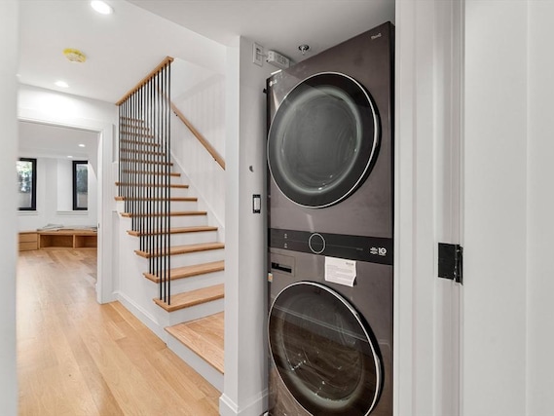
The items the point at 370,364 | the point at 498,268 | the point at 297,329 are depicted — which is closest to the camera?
the point at 498,268

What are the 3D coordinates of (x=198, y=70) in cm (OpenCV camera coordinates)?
(-92, -160, 319)

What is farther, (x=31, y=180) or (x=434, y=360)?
(x=31, y=180)

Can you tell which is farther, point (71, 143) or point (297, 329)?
point (71, 143)

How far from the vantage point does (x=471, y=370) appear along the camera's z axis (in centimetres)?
66

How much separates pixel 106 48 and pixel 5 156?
6.76 ft

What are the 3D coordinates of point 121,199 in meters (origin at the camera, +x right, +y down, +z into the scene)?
(-1.79, -0.10, 3.10)

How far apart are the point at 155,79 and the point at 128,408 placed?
8.71ft

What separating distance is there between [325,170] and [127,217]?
262cm

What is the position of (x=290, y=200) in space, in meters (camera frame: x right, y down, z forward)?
(0.06, -0.04, 1.32)

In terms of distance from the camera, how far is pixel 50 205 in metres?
7.05

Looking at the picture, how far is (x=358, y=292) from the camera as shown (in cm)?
107

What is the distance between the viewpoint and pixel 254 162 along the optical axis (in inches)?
59.3

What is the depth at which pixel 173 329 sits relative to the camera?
2.12 m

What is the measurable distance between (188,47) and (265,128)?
0.87 m

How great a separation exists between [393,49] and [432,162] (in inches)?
20.8

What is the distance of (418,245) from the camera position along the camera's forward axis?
774 millimetres

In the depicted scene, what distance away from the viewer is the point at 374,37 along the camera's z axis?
1027 millimetres

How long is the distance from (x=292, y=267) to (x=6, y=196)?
43.1 inches

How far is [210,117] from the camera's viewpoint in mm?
3019

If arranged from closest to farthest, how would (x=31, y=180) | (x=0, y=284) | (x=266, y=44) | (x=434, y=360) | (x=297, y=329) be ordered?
(x=0, y=284) < (x=434, y=360) < (x=297, y=329) < (x=266, y=44) < (x=31, y=180)

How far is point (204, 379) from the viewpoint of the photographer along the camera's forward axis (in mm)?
1822
